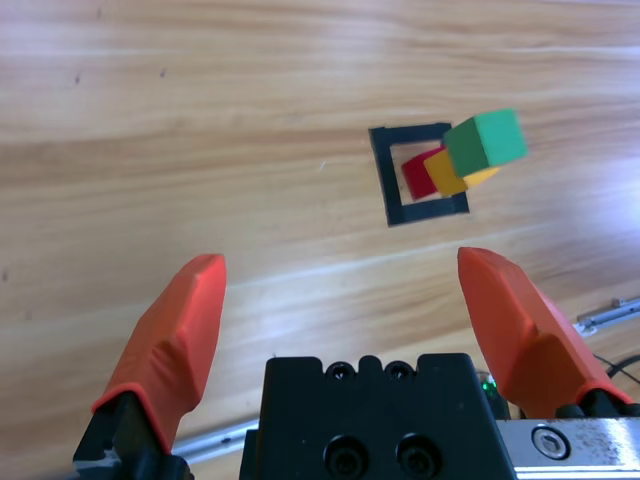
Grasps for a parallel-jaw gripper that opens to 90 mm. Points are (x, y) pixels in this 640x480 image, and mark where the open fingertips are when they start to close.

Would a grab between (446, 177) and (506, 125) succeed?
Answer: Yes

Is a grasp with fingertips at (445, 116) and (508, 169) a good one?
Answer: Yes

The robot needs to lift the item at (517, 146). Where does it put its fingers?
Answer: [[465, 106], [494, 190]]

